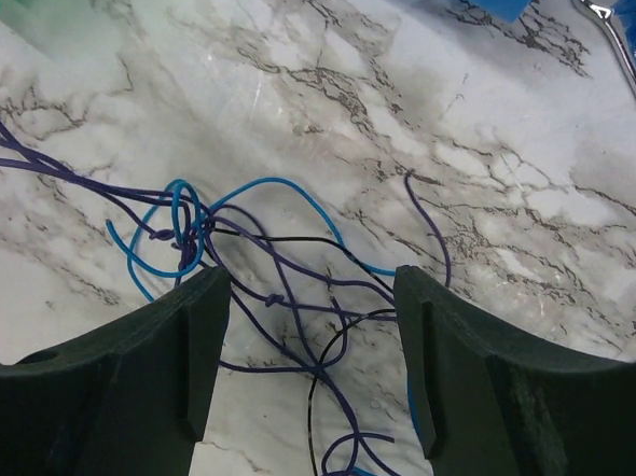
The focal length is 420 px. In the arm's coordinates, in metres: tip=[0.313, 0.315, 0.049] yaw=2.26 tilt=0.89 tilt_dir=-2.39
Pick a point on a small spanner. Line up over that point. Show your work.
Small spanner: pixel (609, 7)
Going straight down, the gripper lands at: (320, 267)
Error right in the picture: about 0.118 m
Error up in the picture: about 0.104 m
Picture right, in the arm's axes = (cos(yaw), sin(yaw)) = (cos(2.26), sin(2.26)) = (-0.636, 0.772)
Picture up, in the arm's axes = (-sin(yaw), cos(yaw)) = (-0.772, -0.636)
Move = error right * picture right + error up * picture up = 0.118 * (-0.636, 0.772) + 0.104 * (-0.772, -0.636) = (-0.155, 0.025) m
Goal = tip + move = (0.313, 0.315) + (-0.155, 0.025) = (0.158, 0.340) m
Length of the move = sqrt((-0.155)^2 + 0.025^2) = 0.157 m
Lined up before moving (within 0.02 m)? 0.157 >= 0.02, so no
